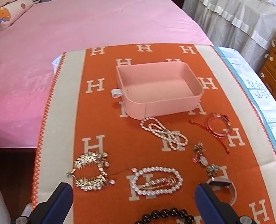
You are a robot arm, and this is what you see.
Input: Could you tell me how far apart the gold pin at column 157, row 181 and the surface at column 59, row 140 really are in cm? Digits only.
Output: 21
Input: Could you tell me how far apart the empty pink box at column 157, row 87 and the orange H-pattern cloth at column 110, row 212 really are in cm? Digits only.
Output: 30
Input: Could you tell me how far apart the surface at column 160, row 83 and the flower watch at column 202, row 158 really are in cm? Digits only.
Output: 22
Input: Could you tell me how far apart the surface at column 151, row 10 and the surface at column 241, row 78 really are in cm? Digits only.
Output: 99
